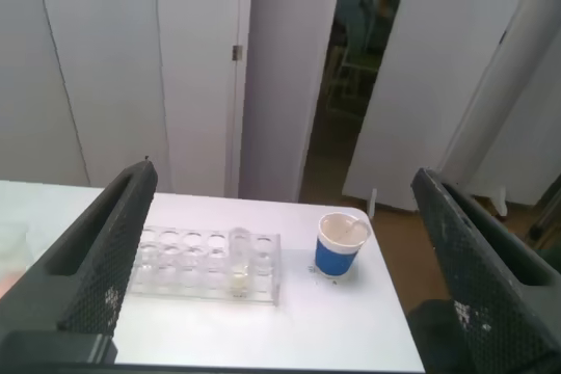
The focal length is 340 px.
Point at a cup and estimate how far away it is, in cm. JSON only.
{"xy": [345, 232], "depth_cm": 53.9}
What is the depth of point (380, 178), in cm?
170.7
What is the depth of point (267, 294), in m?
0.529
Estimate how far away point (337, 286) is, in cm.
55.2
